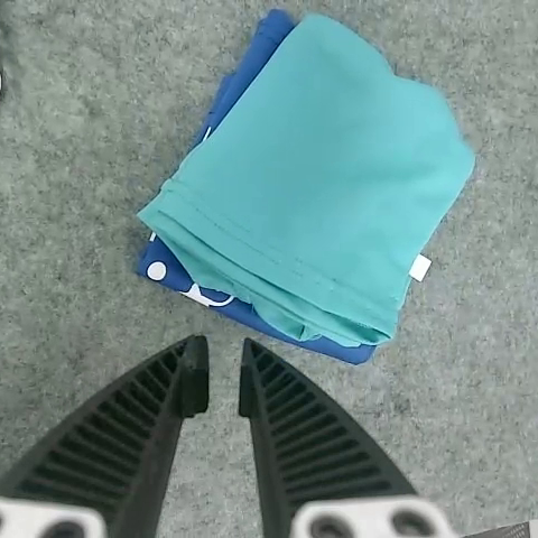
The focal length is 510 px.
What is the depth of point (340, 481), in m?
0.082
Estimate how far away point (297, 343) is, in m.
0.301
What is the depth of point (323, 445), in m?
0.091
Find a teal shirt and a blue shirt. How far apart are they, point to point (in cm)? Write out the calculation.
Teal shirt: at (322, 169), depth: about 27.8 cm
Blue shirt: at (177, 263), depth: about 27.4 cm
Gap in the image plane: about 9.4 cm
Depth gap = 27.8 - 27.4 = 0.4 cm
Distance = sqrt(gap in the image plane^2 + depth gap^2) = sqrt(9.4^2 + 0.4^2) = 9.4 cm
